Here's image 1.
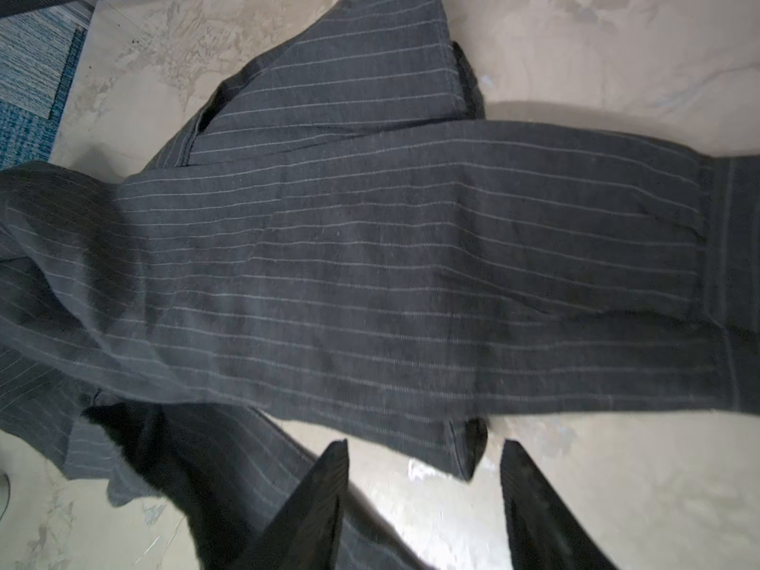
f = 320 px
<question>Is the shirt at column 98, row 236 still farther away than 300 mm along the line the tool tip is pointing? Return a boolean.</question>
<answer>False</answer>
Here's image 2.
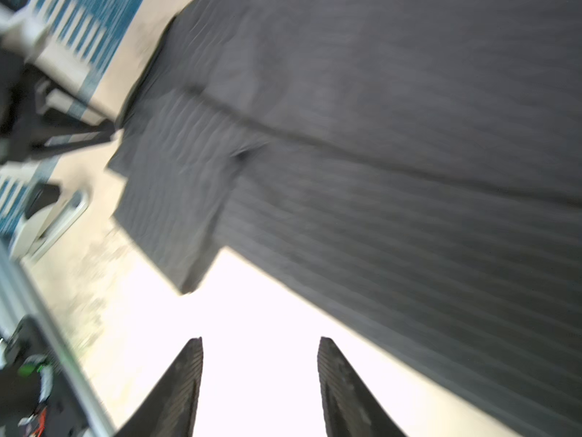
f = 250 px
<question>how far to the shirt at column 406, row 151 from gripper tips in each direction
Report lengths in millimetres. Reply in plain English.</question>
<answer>The end effector reaches the shirt at column 406, row 151 with its fingertips after moving 122 mm right, 41 mm up and 138 mm forward.</answer>
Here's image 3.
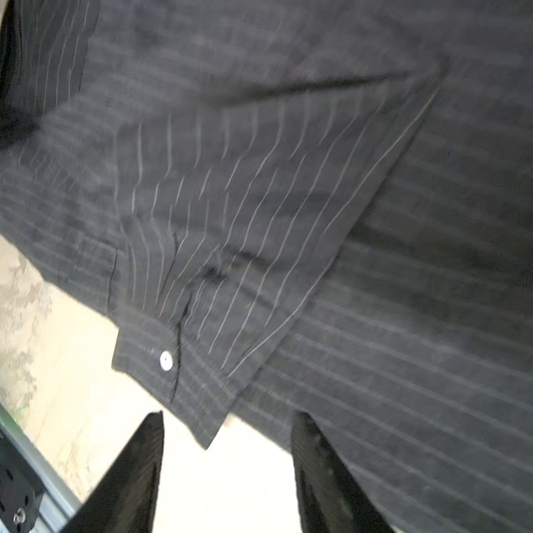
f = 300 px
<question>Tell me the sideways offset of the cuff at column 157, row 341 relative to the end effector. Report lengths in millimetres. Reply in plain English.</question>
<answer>The lateral offset of the cuff at column 157, row 341 from the gripper fingertips is 49 mm left.</answer>
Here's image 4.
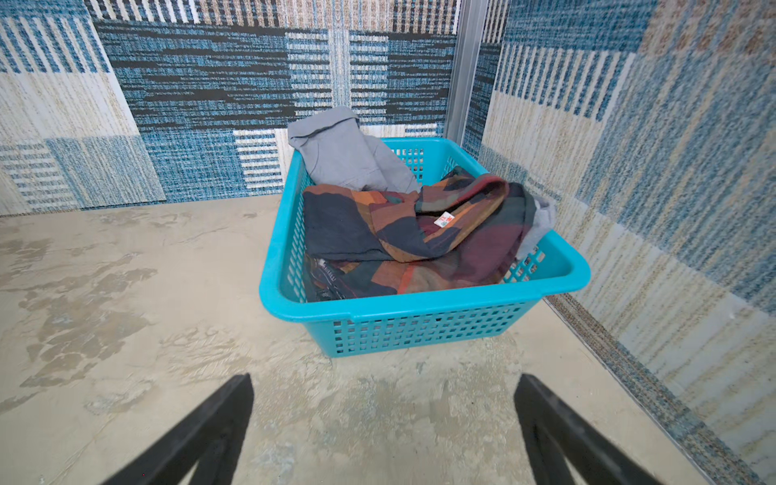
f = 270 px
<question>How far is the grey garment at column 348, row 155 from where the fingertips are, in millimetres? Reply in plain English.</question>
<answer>Straight-line range from the fingertips to the grey garment at column 348, row 155: 375 mm.</answer>
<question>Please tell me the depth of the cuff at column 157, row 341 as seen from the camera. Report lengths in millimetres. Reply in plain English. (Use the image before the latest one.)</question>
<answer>The depth of the cuff at column 157, row 341 is 217 mm.</answer>
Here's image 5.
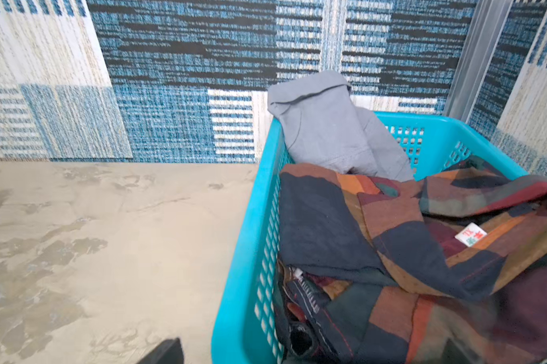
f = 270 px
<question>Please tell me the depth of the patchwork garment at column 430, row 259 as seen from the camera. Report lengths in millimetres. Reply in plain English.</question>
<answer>The patchwork garment at column 430, row 259 has a depth from the camera of 185 mm.</answer>
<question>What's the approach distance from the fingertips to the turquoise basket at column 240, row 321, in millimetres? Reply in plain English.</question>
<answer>Looking down the gripper's axis, the fingertips are behind the turquoise basket at column 240, row 321 by 28 mm.</answer>
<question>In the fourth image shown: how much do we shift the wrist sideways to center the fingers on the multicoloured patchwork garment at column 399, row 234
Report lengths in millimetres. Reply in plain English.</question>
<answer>Laterally, the multicoloured patchwork garment at column 399, row 234 lies away from the gripper tips by 19 mm right.</answer>
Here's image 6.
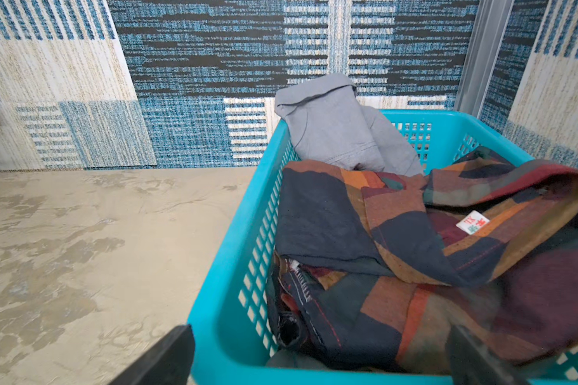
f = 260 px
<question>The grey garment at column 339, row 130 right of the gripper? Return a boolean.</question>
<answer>True</answer>
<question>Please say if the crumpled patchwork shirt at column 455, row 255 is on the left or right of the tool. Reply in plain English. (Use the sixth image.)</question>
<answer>Aligning the TCP with the crumpled patchwork shirt at column 455, row 255 requires a shift to the right.</answer>
